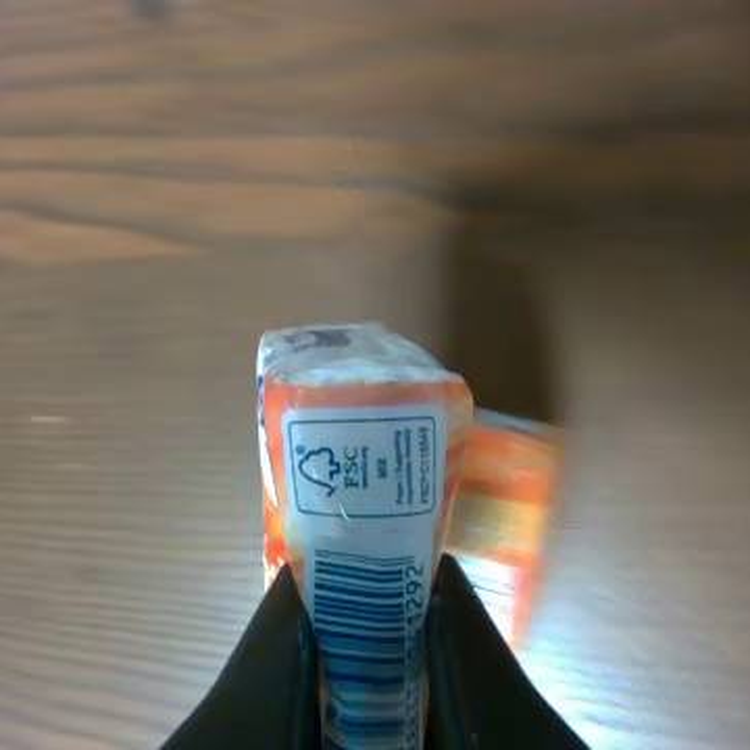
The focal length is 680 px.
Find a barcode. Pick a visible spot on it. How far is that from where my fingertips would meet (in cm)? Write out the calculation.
Where the fingertips would meet: at (357, 620), depth ~ 9.5 cm
Barcode: at (371, 592), depth ~ 7.2 cm
Ahead = object depth - fingertip depth = 7.2 - 9.5 = -2.3 cm
Right of the fingertips ~ 0.2 cm
Down from the fingertips ~ -1.1 cm
Distance = sqrt(ahead**2 + right**2 + down**2) = sqrt((-2.3)**2 + 0.2**2 + (-1.1)**2) = 2.6 cm
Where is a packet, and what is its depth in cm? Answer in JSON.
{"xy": [361, 405], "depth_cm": 7.1}
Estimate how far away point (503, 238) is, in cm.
18.8
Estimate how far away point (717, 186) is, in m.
0.17
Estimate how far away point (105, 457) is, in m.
0.22
